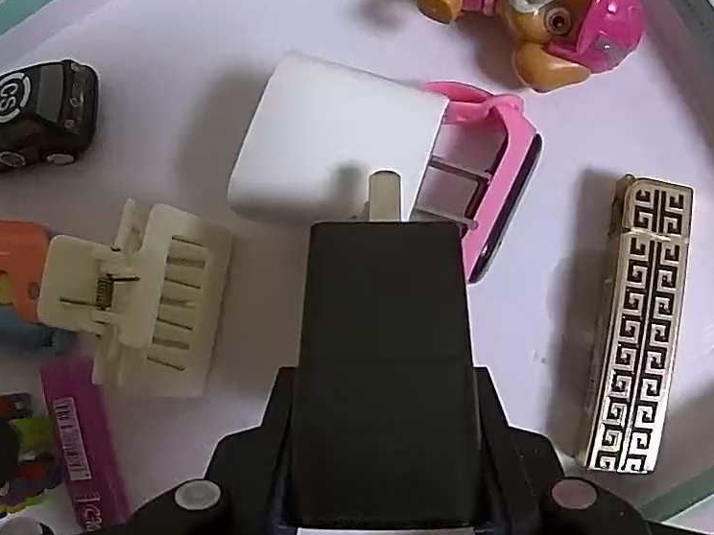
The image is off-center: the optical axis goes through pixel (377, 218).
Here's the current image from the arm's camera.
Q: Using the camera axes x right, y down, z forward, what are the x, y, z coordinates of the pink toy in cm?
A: (2.8, -1.4, 14.8)
